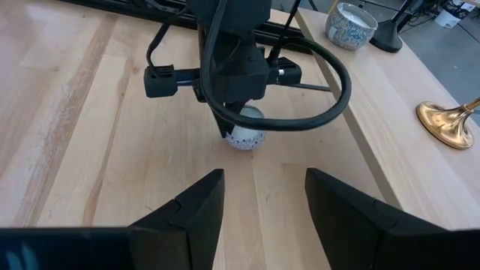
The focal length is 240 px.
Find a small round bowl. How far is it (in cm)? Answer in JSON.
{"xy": [350, 27], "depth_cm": 29.5}
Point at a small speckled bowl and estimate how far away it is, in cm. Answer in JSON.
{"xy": [245, 139], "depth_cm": 32.8}
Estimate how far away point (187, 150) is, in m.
0.332
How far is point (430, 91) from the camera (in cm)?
32.1
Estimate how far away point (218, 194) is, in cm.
8.8
